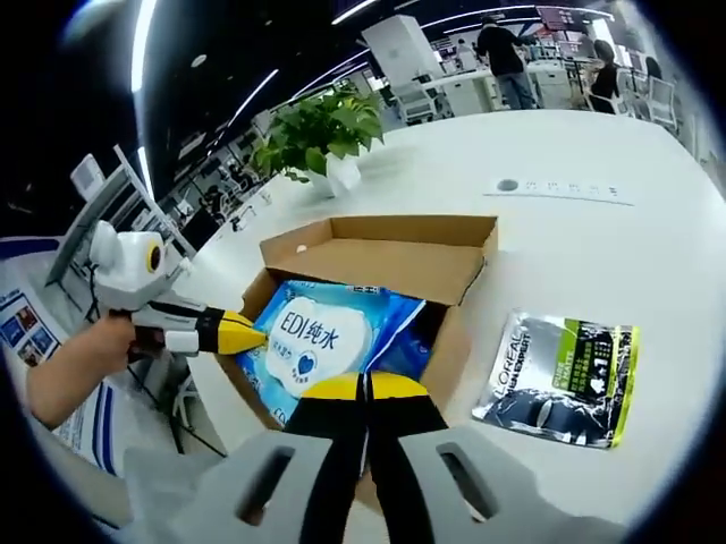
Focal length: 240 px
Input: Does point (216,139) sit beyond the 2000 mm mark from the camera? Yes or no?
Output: yes
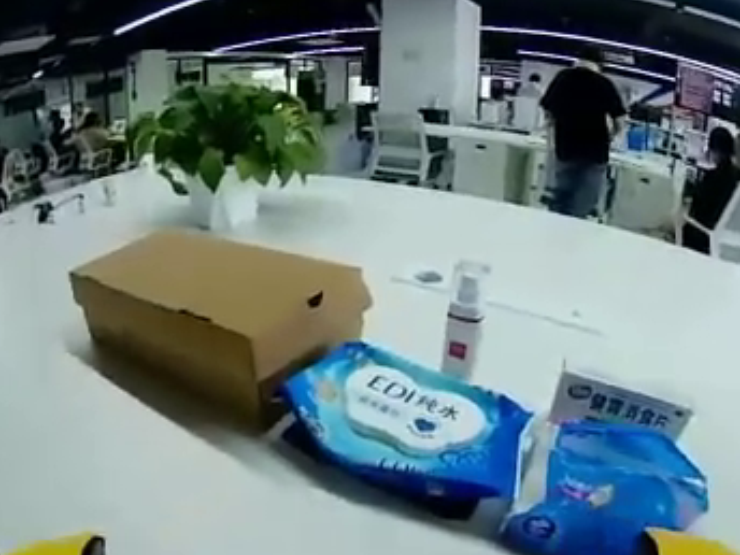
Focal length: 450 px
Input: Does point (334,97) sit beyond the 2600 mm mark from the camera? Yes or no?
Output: yes
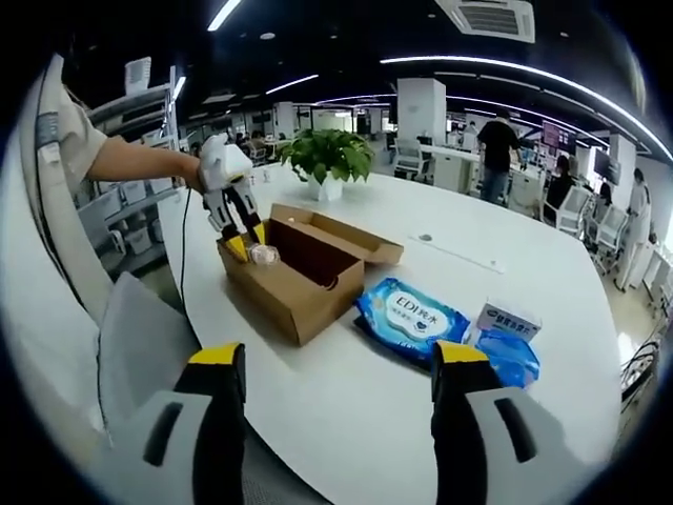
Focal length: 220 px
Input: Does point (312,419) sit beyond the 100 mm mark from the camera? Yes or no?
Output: yes
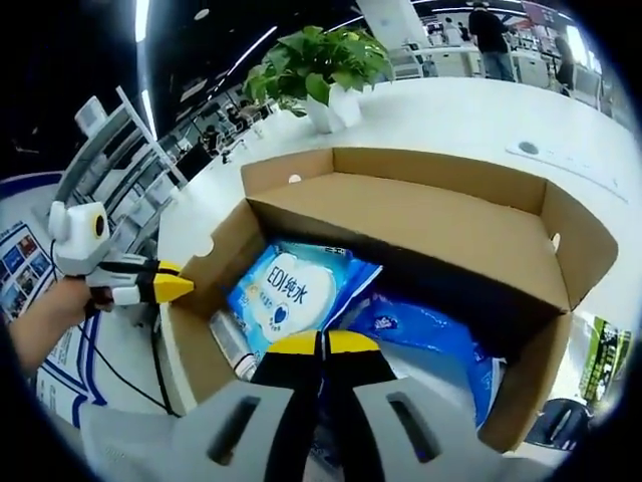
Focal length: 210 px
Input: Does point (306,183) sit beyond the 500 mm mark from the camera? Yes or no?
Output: no
